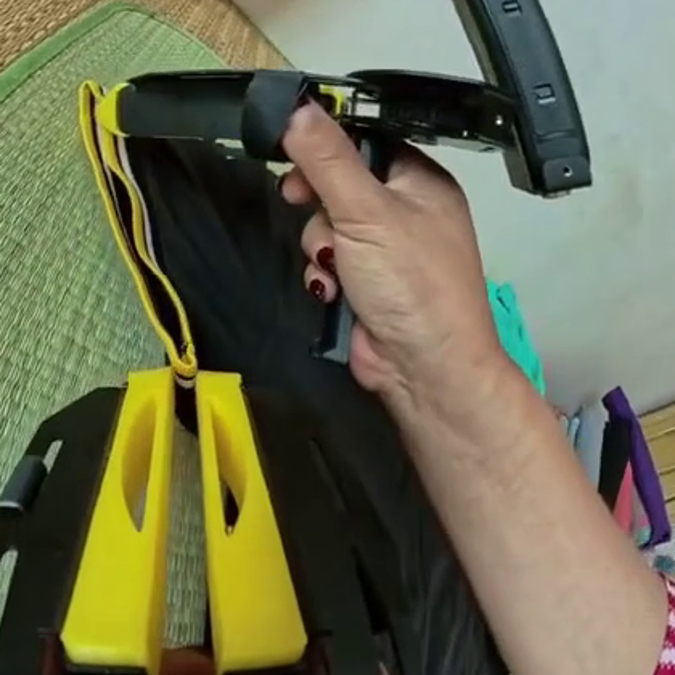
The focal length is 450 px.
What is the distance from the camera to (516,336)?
1070mm

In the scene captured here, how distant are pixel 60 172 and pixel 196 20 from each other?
18.38 inches

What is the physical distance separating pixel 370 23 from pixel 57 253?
0.834 metres

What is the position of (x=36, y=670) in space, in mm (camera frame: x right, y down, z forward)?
(-39, 48, 42)

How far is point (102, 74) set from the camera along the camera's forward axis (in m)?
0.313

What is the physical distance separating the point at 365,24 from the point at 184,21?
422mm

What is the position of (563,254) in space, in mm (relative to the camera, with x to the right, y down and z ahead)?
(668, -244, 1279)

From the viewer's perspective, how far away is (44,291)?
0.200 meters

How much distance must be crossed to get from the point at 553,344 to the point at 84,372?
168.2 centimetres

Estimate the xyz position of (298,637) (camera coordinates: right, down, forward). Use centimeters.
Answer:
(-0.3, 4.6, 6.1)

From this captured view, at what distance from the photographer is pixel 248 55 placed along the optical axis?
2.119 ft

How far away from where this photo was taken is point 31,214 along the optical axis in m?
0.208

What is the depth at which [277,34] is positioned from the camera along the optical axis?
796 mm

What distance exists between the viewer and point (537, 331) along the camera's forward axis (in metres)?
1.549

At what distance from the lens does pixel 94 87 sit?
0.953 feet

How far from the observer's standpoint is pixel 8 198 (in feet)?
0.648

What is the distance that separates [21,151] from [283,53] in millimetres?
770
